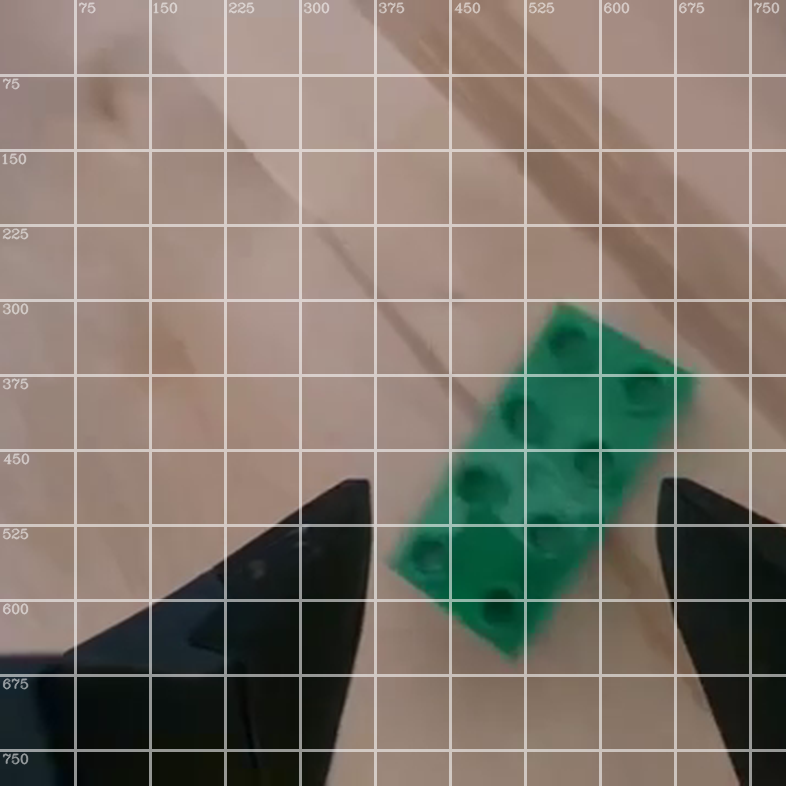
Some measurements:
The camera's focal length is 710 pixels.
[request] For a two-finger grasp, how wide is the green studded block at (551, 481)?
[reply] Approx. 3.0 cm.
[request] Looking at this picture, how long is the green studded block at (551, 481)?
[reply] Approx. 6.2 cm.
